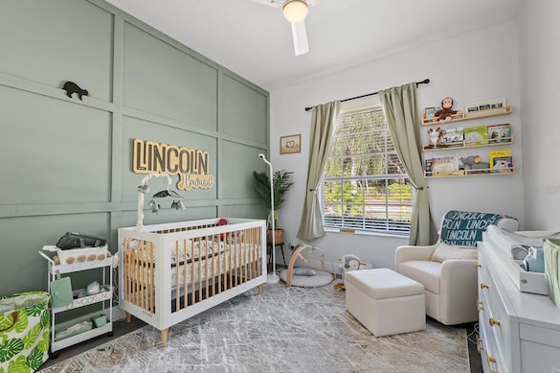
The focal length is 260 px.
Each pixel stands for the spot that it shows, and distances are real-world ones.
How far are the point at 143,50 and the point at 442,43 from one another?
10.7 feet

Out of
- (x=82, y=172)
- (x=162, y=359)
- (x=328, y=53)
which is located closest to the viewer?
(x=162, y=359)

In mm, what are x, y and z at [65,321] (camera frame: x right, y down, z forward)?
(-1685, 1058, 1956)

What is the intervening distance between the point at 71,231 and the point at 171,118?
145cm

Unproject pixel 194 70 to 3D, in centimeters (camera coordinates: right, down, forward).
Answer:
(-103, -140, 308)

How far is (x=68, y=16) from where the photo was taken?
203cm

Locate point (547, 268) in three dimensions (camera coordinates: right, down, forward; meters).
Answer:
(0.86, 0.26, 0.84)

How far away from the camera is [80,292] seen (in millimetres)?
1945

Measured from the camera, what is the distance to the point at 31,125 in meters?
1.83

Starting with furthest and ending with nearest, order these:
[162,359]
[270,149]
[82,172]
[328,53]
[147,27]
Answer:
[270,149]
[328,53]
[147,27]
[82,172]
[162,359]

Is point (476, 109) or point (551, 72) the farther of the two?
point (476, 109)

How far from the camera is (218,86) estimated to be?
338 cm

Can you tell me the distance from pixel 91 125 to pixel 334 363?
2.63 metres

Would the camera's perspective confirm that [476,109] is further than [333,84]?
No

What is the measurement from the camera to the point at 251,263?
2717 mm

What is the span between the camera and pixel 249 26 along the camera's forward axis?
2.60 m

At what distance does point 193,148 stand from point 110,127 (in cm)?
92

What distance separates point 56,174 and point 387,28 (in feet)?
11.0

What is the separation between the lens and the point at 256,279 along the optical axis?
2718 millimetres

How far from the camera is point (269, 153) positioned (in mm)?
4233

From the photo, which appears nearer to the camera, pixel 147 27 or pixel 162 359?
pixel 162 359

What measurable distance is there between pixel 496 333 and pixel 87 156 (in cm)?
284

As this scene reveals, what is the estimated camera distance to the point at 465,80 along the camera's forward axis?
9.26 feet
